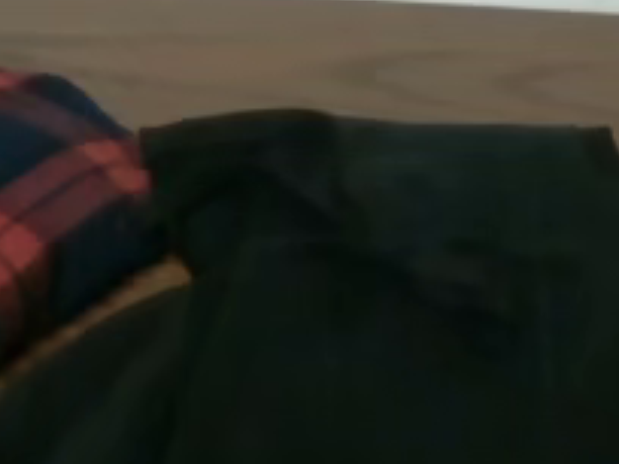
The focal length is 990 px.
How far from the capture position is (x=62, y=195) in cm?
34.8

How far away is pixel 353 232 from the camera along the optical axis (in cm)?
33.9

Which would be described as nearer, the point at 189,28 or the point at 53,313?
the point at 53,313

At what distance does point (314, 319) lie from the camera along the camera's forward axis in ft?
0.991

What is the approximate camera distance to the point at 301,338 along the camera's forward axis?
0.296 m

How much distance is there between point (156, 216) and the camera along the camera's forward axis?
0.375 meters

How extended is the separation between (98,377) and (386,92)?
0.257 m

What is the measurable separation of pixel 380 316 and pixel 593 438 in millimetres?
73

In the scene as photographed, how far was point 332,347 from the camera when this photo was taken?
29.4 centimetres

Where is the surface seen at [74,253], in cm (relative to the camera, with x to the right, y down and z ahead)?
(-7.8, 0.6, 33.9)

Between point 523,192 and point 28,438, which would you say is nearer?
point 28,438

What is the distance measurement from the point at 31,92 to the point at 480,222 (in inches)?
7.18

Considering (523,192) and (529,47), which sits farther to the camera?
(529,47)

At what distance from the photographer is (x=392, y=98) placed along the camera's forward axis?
0.493m

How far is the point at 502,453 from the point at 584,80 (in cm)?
29.8

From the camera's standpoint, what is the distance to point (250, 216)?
1.172ft

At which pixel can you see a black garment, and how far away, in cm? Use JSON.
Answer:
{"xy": [438, 404], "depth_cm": 27.6}

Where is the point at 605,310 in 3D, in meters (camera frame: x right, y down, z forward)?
(0.091, 0.024, 0.299)
